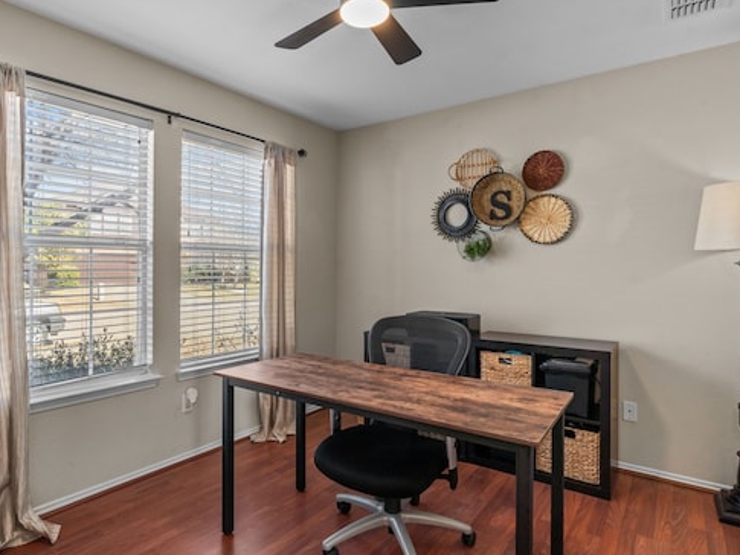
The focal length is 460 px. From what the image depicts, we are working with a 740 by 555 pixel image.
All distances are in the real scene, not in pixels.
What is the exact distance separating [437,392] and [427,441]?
375mm

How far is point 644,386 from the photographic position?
285 centimetres

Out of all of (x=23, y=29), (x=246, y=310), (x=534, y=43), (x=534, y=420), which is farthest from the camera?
(x=246, y=310)

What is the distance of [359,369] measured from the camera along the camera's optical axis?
7.43 ft

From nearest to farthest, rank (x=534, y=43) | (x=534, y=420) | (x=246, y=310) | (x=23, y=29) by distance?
(x=534, y=420), (x=23, y=29), (x=534, y=43), (x=246, y=310)

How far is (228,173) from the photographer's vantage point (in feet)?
10.5

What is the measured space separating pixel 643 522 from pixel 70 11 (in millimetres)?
3772

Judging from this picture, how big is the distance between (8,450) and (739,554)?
10.7 ft

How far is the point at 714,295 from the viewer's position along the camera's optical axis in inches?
105

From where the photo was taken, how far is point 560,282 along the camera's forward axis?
311cm

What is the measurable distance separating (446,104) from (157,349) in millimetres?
2666

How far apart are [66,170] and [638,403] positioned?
3509 millimetres

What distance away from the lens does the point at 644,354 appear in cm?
285

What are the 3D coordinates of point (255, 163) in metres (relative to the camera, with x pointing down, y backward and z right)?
(-0.86, -3.40, -0.87)

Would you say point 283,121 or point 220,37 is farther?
point 283,121

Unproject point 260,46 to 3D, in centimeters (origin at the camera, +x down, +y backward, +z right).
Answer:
(-131, -255, -63)

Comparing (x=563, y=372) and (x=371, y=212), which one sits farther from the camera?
(x=371, y=212)

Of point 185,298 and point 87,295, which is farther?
point 185,298

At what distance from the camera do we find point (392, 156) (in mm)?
3845

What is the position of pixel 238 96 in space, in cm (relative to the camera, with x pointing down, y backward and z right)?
(-130, -322, -95)

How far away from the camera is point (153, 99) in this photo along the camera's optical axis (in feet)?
8.82

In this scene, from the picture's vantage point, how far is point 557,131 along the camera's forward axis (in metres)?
3.10

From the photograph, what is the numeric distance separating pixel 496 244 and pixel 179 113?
2318 mm
